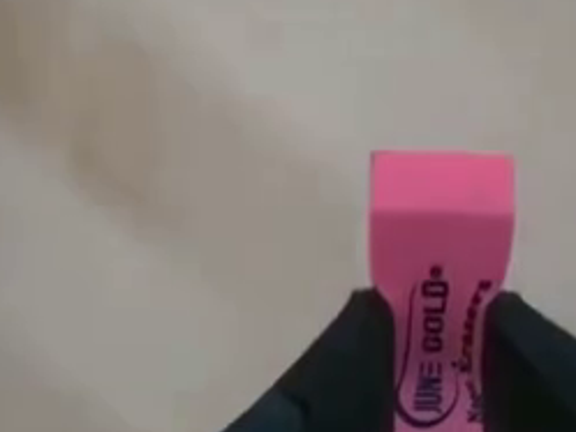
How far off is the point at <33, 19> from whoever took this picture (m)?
The camera sees the point at <33, 19> at a depth of 0.223 metres.
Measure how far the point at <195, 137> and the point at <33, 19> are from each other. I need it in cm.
As the crow flies, the point at <195, 137> to the point at <33, 19> is 6.0 centimetres.
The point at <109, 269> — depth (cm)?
The estimated depth of the point at <109, 269> from the camera is 21.4 centimetres.
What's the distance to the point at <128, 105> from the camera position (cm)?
From the viewpoint of this photo, the point at <128, 105> is 21.6 centimetres away.
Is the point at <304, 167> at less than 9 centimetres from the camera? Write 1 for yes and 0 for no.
0
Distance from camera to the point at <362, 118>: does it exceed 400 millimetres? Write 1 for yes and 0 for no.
0
